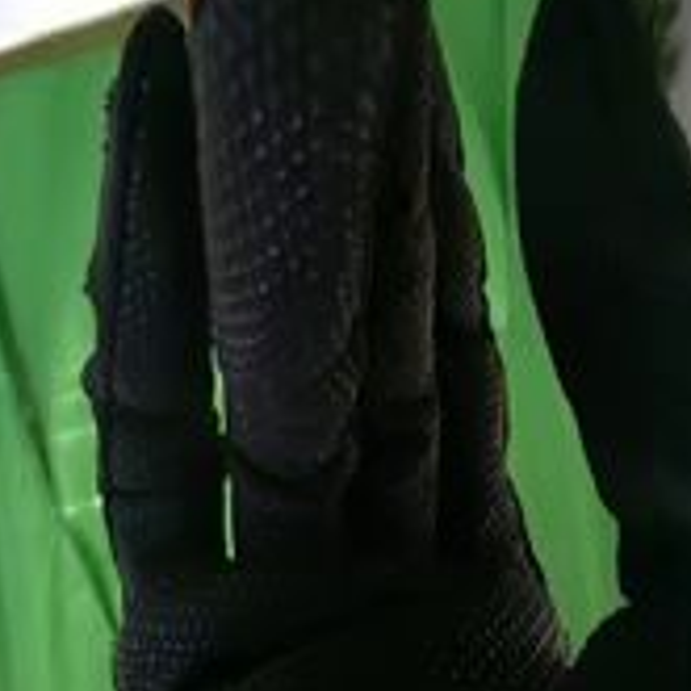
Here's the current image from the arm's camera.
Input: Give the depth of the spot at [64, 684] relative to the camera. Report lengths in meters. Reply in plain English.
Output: In camera coordinates, the spot at [64, 684] has a depth of 1.23 m.
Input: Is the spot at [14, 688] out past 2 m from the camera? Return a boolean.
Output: false
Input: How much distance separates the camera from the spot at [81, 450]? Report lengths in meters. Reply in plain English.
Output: The camera sees the spot at [81, 450] at a depth of 1.18 m.
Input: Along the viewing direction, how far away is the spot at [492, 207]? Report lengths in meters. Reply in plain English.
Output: Relative to the camera, the spot at [492, 207] sits at a depth of 1.31 m.
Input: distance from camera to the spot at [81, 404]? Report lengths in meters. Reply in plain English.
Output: The spot at [81, 404] is at a depth of 1.17 m.
